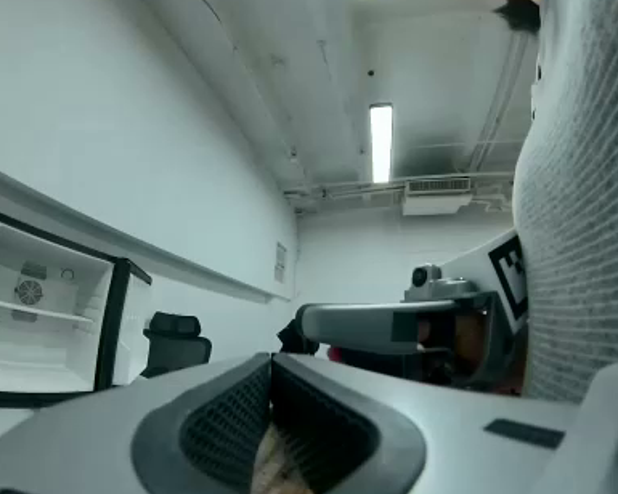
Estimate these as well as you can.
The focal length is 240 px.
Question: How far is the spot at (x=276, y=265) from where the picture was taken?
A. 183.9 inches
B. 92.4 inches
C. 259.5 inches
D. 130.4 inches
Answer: D

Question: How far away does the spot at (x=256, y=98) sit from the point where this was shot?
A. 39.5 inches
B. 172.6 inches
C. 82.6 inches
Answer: C

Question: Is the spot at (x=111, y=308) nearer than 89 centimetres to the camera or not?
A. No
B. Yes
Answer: B

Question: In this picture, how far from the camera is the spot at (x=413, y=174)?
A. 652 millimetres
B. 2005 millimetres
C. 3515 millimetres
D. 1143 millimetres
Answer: C

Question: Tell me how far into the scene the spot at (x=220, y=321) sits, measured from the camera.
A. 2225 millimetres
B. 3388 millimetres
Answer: A

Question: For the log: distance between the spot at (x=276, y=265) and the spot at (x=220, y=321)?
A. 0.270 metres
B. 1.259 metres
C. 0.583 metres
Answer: B

